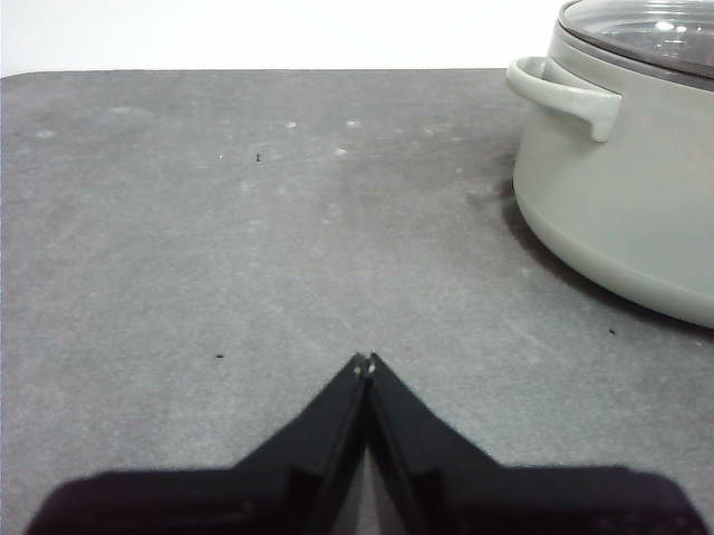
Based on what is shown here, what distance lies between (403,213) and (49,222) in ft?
0.845

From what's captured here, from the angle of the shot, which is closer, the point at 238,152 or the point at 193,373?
the point at 193,373

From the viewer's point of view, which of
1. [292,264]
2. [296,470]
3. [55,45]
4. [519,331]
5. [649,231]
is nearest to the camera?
[296,470]

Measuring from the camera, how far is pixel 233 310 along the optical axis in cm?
29.7

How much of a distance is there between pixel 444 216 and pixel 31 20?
590 mm

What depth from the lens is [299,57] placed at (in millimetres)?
684

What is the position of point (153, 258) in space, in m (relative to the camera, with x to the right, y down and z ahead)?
(-0.140, -0.007, 0.335)

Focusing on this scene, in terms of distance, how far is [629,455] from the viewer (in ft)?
0.744

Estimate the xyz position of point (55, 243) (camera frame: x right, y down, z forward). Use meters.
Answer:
(-0.210, -0.017, 0.345)

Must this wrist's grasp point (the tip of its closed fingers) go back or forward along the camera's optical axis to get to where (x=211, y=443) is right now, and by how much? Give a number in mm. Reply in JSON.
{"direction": "forward", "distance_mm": 104}

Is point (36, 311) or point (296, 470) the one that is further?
point (36, 311)

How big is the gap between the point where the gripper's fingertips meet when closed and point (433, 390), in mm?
138

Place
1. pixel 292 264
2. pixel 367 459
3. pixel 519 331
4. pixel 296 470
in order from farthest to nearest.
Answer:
1. pixel 292 264
2. pixel 519 331
3. pixel 367 459
4. pixel 296 470

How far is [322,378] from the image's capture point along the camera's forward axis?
0.843 feet

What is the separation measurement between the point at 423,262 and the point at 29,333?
0.767ft

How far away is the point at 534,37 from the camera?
70.4 centimetres

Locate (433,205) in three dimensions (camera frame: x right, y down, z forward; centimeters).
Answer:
(5.4, -5.0, 40.1)

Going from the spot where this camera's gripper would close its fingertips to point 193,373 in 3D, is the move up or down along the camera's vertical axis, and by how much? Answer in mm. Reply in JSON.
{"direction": "down", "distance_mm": 24}

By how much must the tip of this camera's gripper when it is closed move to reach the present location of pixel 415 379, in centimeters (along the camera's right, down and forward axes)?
(2.5, 2.7, 13.6)

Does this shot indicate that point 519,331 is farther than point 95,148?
No

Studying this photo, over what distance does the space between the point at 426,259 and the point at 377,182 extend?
0.375 ft

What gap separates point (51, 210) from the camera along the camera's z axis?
0.379 m

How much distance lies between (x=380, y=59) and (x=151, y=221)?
0.451 m

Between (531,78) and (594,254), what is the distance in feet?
0.340

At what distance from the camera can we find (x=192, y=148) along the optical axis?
1.549 feet

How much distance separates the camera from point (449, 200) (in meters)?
0.408

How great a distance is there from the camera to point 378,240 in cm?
35.9
